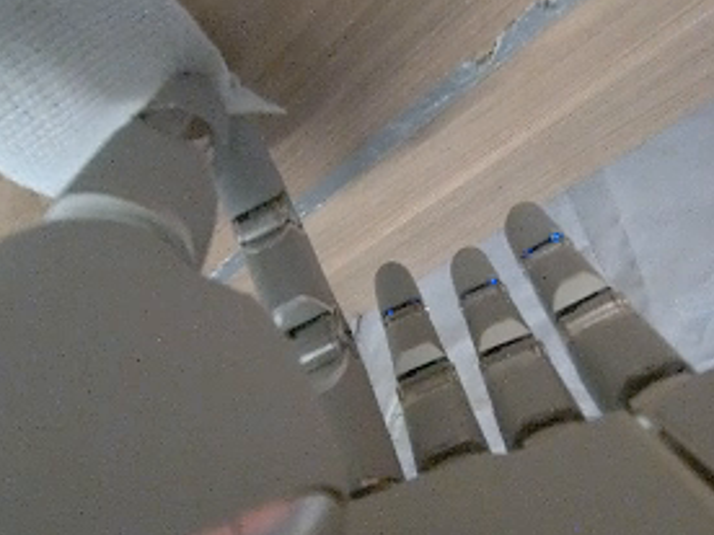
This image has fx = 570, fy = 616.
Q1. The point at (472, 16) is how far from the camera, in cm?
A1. 16.5 centimeters

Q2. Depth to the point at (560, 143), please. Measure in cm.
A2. 31.6 centimeters

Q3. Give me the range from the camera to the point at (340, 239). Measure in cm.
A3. 29.7 centimeters

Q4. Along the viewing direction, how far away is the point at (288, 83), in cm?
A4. 15.6 centimeters

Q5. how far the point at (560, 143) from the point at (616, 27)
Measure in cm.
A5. 10.6 centimeters

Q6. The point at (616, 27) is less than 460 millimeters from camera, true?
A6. Yes

